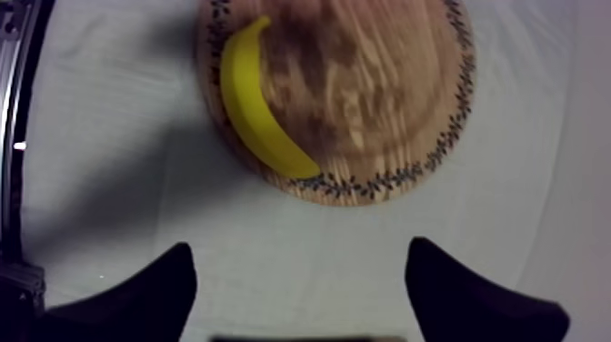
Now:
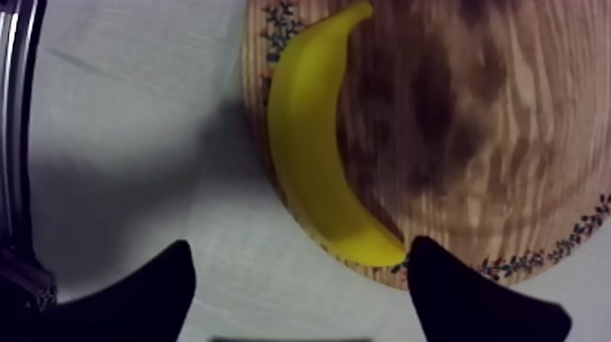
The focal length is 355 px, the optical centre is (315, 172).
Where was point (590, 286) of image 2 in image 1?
[475, 194]
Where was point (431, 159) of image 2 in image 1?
[319, 107]
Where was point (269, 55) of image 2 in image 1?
[213, 52]
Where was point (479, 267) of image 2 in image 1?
[375, 180]
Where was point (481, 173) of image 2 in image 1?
[355, 112]
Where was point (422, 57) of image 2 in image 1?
[302, 46]
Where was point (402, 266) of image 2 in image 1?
[318, 182]
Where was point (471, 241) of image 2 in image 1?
[362, 161]
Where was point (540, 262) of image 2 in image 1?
[420, 171]
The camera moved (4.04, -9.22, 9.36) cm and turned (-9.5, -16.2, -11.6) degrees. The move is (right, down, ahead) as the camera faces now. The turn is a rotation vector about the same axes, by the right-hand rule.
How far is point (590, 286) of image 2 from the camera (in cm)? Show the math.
Match in image 1: (475, 194)
Lens distortion: too large to triangulate
Estimated depth: about 24.7 cm
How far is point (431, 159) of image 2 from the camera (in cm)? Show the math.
Match in image 1: (319, 107)
Lens distortion: small
Without the rotation = (319, 107) rotated by (9.5, 16.2, 11.6) degrees = (446, 52)
Disparity in y = 52 - 159 = -107 px
Pixels from centre = 52 - 172 = -120 px
Depth = (focal length * move down - pixels from centre * move ahead) / disparity = (355 * (-9.22) - (-120) * 9.36) / (-107) = (-3273.1 - (-1123.2)) / (-107) = -2149.9 / (-107) = 20.1 cm
